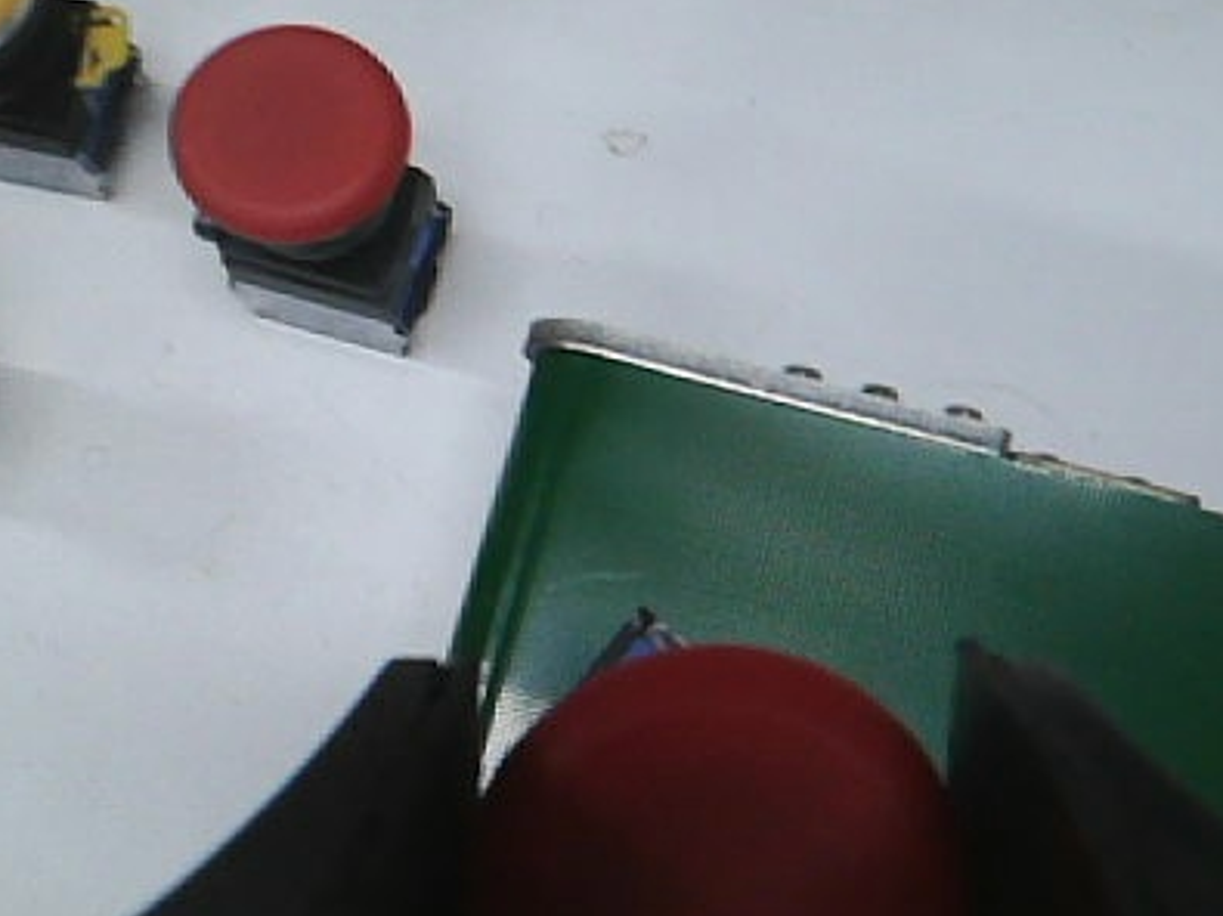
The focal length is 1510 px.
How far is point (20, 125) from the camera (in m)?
0.29
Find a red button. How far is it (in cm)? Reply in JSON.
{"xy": [289, 125], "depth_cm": 24.7}
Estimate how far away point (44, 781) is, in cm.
29.0
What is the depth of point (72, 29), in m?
0.29
